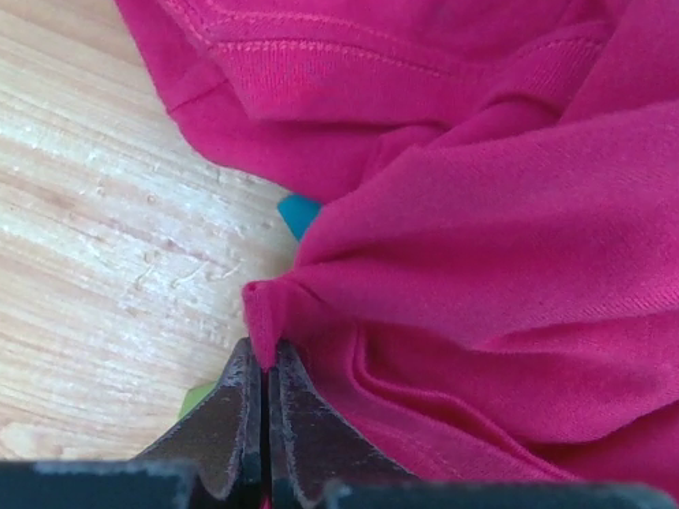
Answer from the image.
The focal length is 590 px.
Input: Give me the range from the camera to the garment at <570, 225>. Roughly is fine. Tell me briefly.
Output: Looks like 5 inches.
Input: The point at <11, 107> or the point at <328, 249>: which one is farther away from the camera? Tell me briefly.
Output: The point at <11, 107>, by depth.
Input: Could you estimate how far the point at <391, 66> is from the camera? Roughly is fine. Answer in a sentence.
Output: It's about 6 inches away.
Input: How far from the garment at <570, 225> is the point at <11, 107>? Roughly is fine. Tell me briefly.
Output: approx 6 inches
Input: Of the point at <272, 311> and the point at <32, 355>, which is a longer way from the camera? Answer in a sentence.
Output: The farther one is the point at <32, 355>.
